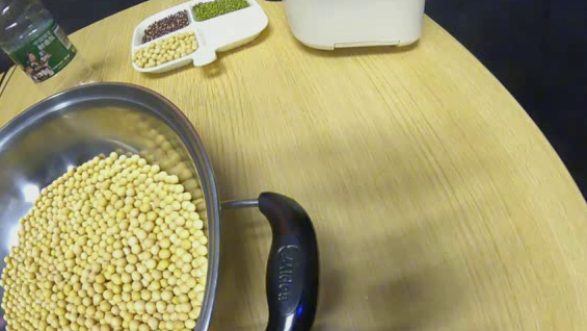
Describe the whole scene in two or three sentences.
A metal pan with a black handle, holding many pale yellow beans, sits on a light wood-grain table. Behind it are a white divided tray with dark red, green and yellow beans, a clear bottle with a green label, and part of a white container. The area beyond the table is dark.
Let me know the depth of pixel [288, 78].
298 mm
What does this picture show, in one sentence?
It shows a tabletop with a metal pan of yellow beans, a divided tray of different beans, a bottle and a white container.
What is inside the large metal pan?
Pale yellow beans
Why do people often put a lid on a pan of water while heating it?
To make it boil faster
the depth at pixel [479, 328]?
152 mm
Is pixel [425, 106] located more distant from the camera compared to pixel [121, 324]?
Yep
What's the z-distance of the wooden table @ [438, 215] from the camera?
199 mm
